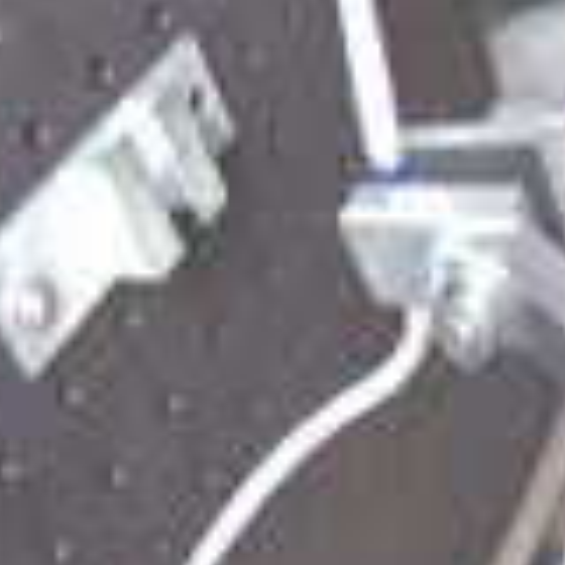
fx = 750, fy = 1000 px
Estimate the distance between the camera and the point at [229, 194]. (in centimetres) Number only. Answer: 25.4
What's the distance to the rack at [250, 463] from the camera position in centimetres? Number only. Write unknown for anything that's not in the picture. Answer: unknown
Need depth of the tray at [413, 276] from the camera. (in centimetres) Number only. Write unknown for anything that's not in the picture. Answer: unknown
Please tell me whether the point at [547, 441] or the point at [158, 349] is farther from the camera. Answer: point at [547, 441]
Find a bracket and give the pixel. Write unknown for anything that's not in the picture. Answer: [102, 215]
